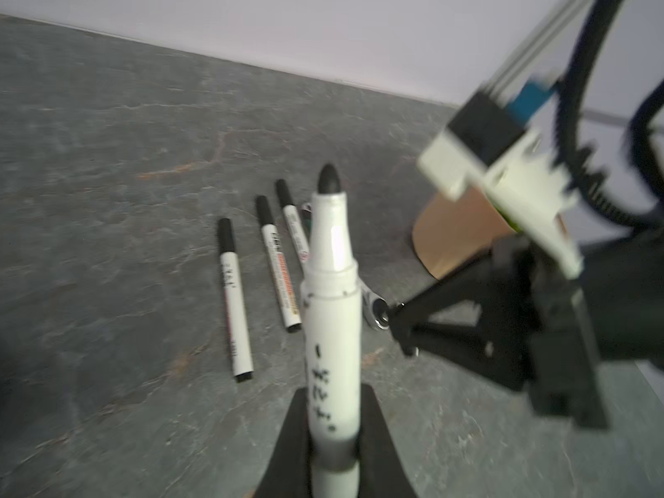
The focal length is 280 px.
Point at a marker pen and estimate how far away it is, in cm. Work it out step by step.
Position in the image: (281, 281)
Edges: (259, 195), (295, 331)
Size in the image = sqrt((295 - 259)^2 + (331 - 195)^2) = 141 px
True size: about 13.7 cm
Distance = focal length * true size / size in the image = 280 * 13.7 / 141 = 27.2 cm
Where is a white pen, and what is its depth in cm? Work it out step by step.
Position in the image: (337, 388)
Edges: (305, 333), (360, 330)
Size in the image = sqrt((360 - 305)^2 + (333 - 330)^2) = 55 px
True size: about 1.2 cm
Distance = focal length * true size / size in the image = 280 * 1.2 / 55 = 6.1 cm
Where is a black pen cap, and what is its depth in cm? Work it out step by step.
Position in the image: (223, 225)
Edges: (223, 218), (227, 252)
Size in the image = sqrt((227 - 223)^2 + (252 - 218)^2) = 34 px
True size: about 3.3 cm
Distance = focal length * true size / size in the image = 280 * 3.3 / 34 = 27.2 cm
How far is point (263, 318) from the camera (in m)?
0.254
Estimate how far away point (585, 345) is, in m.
0.111
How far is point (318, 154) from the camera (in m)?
0.385
